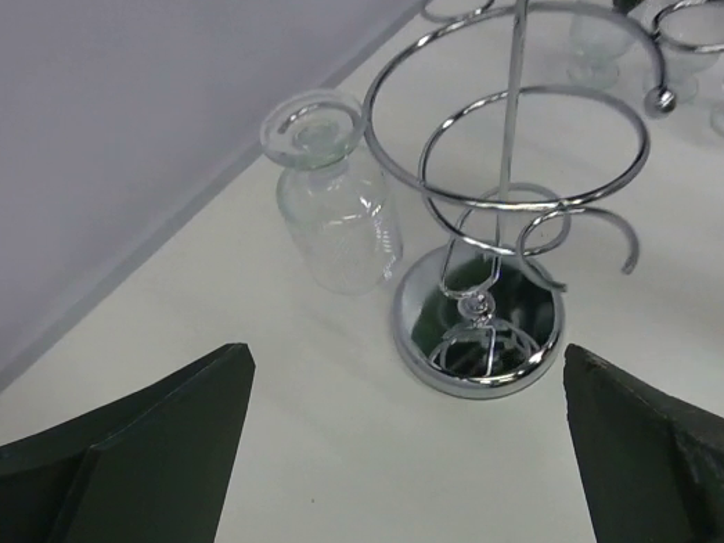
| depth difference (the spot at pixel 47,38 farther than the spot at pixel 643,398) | 0.334 meters |
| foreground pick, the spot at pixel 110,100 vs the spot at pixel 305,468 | the spot at pixel 305,468 |
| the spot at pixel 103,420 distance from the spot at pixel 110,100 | 0.469 meters |
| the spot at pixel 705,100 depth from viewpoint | 0.554 meters |
